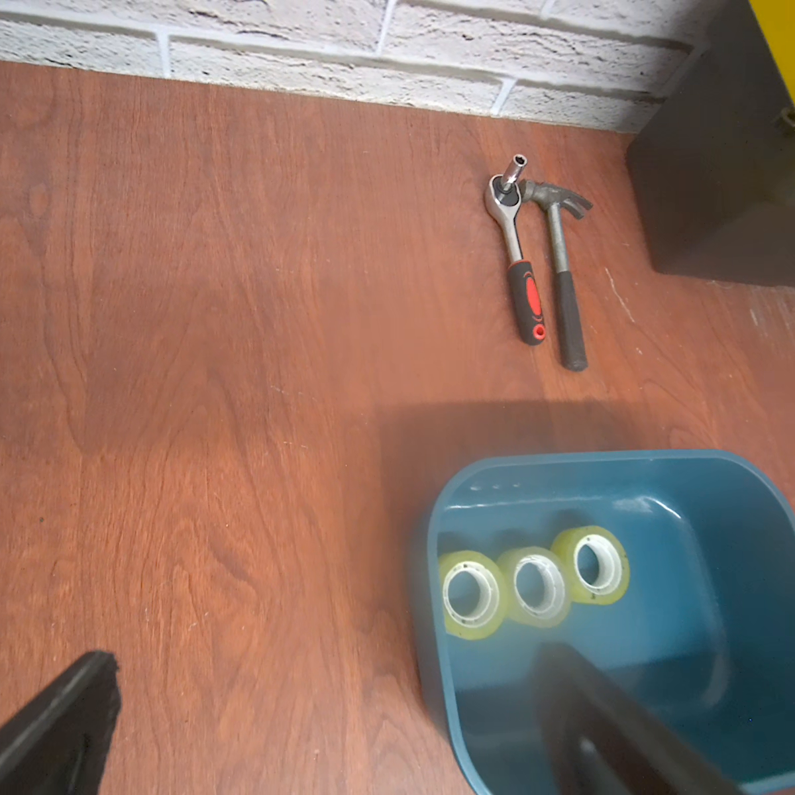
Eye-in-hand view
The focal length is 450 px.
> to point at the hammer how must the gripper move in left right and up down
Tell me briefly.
I'd say 0.199 meters to the right and 0.064 meters up.
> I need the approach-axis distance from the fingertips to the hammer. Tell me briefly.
It's 0.372 meters.
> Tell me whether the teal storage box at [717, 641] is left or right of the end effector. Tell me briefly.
Right.
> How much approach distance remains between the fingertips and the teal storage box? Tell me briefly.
0.142 meters more.
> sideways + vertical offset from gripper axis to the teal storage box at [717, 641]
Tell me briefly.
Shift 0.266 meters to the right and 0.185 meters down.
